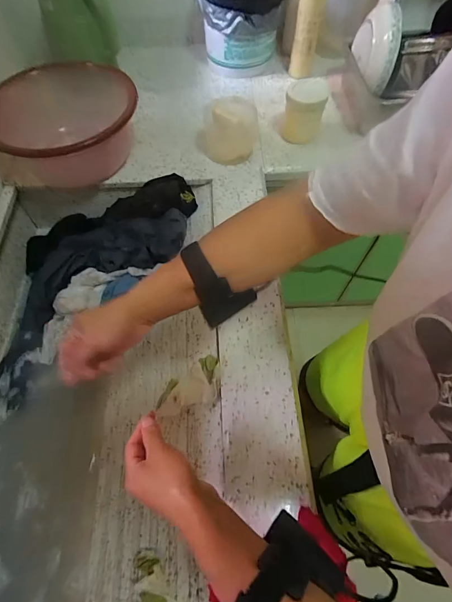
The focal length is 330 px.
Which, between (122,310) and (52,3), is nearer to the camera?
(122,310)

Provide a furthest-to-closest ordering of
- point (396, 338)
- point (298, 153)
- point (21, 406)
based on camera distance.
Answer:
point (298, 153) → point (21, 406) → point (396, 338)

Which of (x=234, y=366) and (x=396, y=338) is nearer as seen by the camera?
(x=396, y=338)

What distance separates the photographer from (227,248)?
13.31 inches

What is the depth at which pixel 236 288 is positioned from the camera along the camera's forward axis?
0.361 m

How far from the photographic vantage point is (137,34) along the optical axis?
934 mm

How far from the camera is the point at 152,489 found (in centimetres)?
30.2

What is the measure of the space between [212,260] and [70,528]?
0.521m

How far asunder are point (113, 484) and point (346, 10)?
3.850ft

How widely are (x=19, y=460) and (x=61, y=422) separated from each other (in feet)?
0.300

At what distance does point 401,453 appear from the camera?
262mm

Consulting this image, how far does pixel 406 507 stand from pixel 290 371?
0.274 metres

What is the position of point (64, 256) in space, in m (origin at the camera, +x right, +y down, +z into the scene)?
(-0.326, -0.089, 0.658)

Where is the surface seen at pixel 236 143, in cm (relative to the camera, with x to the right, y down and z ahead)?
(2.2, -35.3, 74.7)

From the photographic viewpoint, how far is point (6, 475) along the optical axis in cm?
57.7

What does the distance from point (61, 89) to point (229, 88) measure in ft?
1.403

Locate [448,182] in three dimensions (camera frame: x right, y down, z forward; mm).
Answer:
(141, -75, 217)

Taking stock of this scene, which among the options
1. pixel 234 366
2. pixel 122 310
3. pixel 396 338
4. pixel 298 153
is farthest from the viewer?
pixel 298 153

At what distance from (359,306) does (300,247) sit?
111.9 cm

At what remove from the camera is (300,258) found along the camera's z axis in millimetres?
360

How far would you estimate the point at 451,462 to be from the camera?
0.218 metres

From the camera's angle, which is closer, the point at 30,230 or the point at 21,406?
the point at 21,406

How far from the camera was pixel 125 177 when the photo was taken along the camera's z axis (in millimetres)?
709
